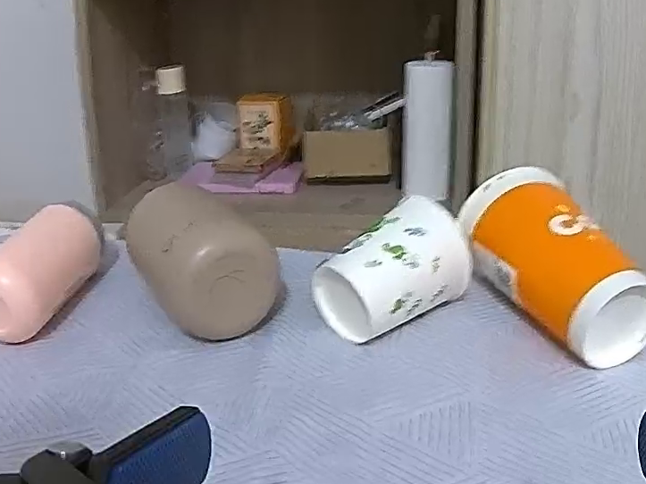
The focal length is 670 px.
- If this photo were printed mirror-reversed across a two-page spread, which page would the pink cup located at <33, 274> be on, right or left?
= right
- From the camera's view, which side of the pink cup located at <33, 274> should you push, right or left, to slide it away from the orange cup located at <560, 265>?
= right
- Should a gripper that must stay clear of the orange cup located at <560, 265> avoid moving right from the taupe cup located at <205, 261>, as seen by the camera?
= yes
